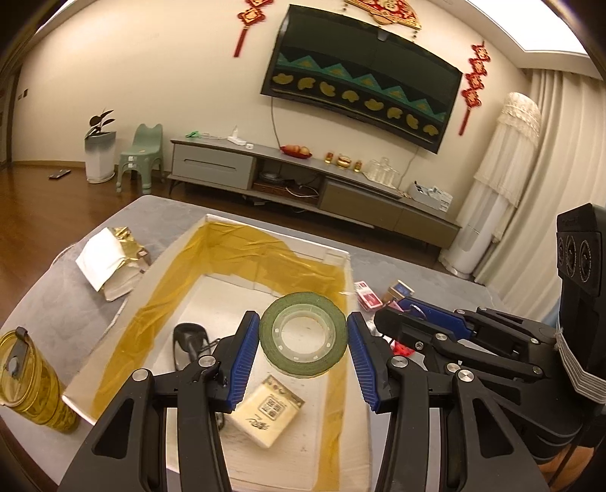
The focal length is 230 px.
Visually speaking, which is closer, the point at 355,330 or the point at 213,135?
the point at 355,330

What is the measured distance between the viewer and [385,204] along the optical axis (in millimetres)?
1486

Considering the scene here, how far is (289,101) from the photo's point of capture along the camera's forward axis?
142.5cm

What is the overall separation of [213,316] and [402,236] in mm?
1963

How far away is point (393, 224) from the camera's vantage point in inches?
61.72

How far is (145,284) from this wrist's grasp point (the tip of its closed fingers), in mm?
174

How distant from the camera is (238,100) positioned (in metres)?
1.404

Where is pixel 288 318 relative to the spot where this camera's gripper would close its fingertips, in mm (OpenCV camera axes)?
(-8, -2, -11)

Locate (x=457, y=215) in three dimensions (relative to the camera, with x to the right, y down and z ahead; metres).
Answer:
(1.367, -0.358, 1.707)

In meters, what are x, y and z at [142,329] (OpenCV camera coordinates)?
(-0.173, 0.079, 0.199)

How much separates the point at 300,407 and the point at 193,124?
1951 millimetres

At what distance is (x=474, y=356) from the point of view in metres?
0.079

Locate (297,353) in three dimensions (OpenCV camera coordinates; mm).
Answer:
(-3, 49, 111)

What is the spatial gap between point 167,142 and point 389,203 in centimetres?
182.0

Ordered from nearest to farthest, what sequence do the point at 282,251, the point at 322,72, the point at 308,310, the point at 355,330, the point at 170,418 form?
1. the point at 355,330
2. the point at 308,310
3. the point at 170,418
4. the point at 282,251
5. the point at 322,72

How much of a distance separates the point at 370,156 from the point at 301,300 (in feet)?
5.929

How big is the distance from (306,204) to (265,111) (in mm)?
790

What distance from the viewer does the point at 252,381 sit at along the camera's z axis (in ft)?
0.832

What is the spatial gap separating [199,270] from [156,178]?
5.965 ft

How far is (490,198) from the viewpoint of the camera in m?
1.351

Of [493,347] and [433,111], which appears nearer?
[493,347]

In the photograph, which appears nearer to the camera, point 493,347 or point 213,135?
point 493,347

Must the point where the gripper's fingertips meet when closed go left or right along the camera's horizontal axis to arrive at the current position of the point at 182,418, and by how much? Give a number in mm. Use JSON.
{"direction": "left", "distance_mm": 34}

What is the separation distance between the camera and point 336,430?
0.173 metres

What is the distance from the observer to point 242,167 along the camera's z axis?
1394 mm

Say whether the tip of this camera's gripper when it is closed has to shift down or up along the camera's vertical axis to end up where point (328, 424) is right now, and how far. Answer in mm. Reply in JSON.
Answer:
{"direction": "down", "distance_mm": 142}

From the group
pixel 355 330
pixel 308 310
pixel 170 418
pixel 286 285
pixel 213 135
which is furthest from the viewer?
pixel 213 135
